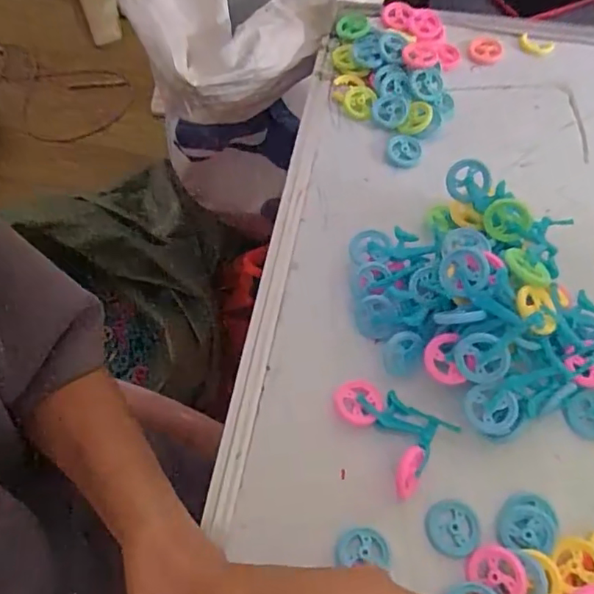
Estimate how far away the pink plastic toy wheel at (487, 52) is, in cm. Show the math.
Opposite edges: (467, 50), (503, 50)
True size ≈ 3.2 cm
Apparent size = 503 - 467 = 36 px
Focal length ≈ 540 px
Depth = focal length * true size / apparent size = 540 * 3.2 / 36 = 48.0 cm
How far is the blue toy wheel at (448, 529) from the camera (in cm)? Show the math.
Opposite edges: (452, 500), (452, 558)
True size ≈ 3.3 cm
Apparent size = 558 - 500 = 58 px
Depth = focal length * true size / apparent size = 540 * 3.3 / 58 = 30.7 cm
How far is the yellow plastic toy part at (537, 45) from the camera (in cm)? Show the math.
Opposite edges: (517, 38), (553, 49)
True size ≈ 3.4 cm
Apparent size = sqrt((553 - 517)^2 + (49 - 38)^2) = 38 px
Depth = focal length * true size / apparent size = 540 * 3.4 / 38 = 48.3 cm
